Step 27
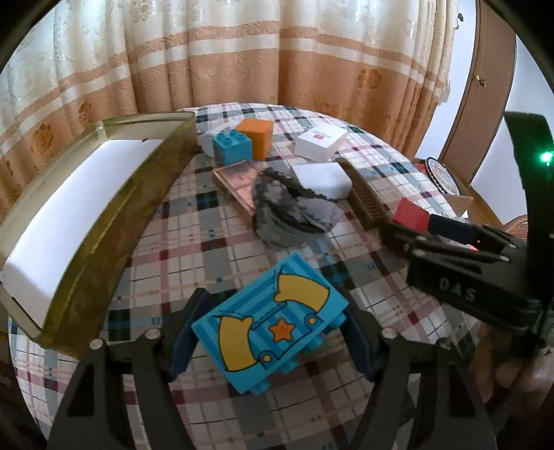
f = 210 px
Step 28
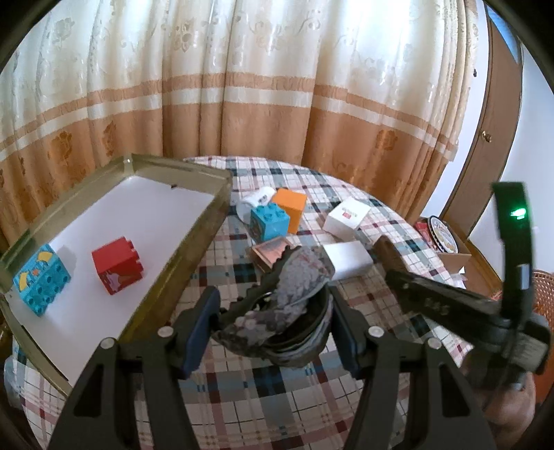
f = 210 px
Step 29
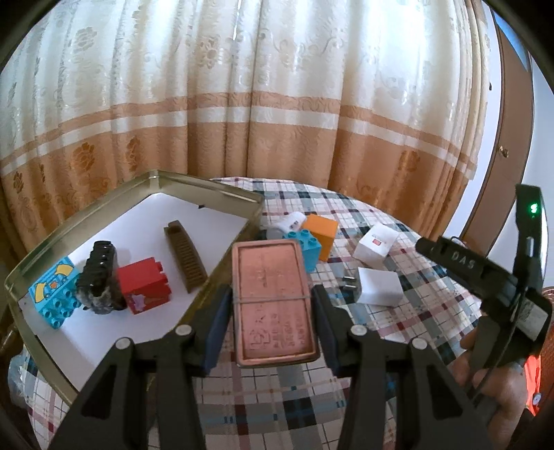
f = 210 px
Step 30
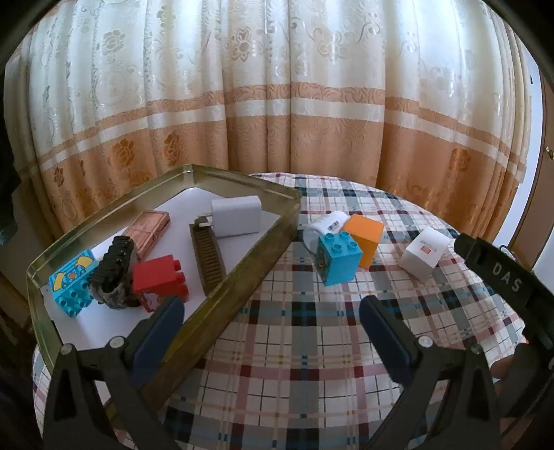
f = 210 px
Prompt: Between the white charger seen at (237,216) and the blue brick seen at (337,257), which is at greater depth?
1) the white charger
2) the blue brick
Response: 1

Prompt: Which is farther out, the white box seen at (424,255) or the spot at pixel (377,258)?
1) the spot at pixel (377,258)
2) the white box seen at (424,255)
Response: 1

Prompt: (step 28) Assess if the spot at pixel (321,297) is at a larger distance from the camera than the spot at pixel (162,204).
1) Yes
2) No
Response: 2

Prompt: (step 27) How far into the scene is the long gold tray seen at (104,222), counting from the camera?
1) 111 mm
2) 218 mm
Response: 1

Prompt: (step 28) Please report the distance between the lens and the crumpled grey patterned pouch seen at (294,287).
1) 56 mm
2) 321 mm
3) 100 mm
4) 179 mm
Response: 3

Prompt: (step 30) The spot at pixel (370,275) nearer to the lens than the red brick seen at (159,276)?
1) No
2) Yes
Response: 1

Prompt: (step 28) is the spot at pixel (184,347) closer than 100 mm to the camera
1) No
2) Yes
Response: 2

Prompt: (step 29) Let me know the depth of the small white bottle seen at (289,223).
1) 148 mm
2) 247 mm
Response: 2

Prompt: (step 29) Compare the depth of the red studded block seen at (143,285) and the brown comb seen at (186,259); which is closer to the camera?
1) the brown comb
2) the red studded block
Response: 2

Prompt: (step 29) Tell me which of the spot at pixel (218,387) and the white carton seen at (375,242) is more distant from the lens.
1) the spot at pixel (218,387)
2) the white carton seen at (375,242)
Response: 2

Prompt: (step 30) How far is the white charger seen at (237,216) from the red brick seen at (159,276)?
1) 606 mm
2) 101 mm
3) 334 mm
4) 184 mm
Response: 2

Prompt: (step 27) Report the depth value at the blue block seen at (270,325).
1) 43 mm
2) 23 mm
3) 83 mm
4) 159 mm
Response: 3

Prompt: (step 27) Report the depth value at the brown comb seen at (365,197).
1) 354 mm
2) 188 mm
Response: 2

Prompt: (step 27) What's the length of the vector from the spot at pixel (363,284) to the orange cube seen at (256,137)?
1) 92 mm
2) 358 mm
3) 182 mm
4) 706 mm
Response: 3

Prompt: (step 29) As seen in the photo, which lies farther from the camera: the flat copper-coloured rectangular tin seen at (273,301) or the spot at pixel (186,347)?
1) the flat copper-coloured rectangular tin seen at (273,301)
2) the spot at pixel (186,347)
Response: 1

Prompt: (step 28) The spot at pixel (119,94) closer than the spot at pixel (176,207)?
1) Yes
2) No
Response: 2

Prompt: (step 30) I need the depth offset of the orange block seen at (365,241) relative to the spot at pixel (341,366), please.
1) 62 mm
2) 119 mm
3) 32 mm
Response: 1

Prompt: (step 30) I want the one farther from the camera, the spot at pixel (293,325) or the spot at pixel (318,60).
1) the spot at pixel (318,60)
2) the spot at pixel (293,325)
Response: 1

